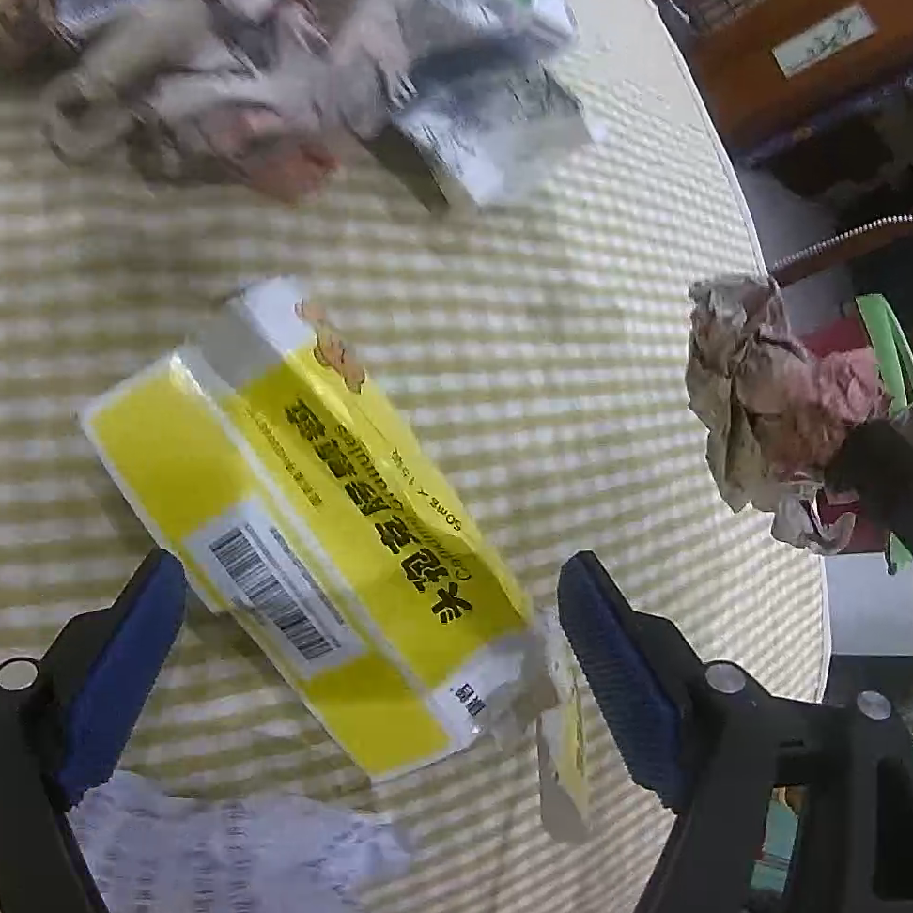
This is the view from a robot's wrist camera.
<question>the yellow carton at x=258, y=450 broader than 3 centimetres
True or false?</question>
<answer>true</answer>
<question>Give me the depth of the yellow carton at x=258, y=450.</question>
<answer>roughly 0.103 metres</answer>
